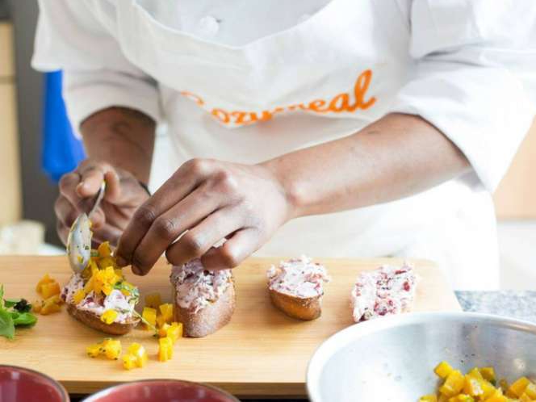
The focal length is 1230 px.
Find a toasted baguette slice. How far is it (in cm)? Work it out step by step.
Location: (100, 324)
Edges: (67, 311), (131, 329)
Span in the image = sqrt((131 - 67)^2 + (329 - 311)^2) = 66 px
Actual span: about 6.5 cm
Depth = focal length * actual span / span in the image = 1230 * 6.5 / 66 = 121.1 cm
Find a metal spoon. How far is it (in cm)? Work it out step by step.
Location: (82, 237)
Edges: (73, 272), (103, 181)
Span in the image = sqrt((103 - 73)^2 + (272 - 181)^2) = 96 px
Actual span: about 10.0 cm
Depth = focal length * actual span / span in the image = 1230 * 10.0 / 96 = 128.1 cm
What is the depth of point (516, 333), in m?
1.061
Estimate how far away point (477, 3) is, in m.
1.282
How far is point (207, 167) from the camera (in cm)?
118.6
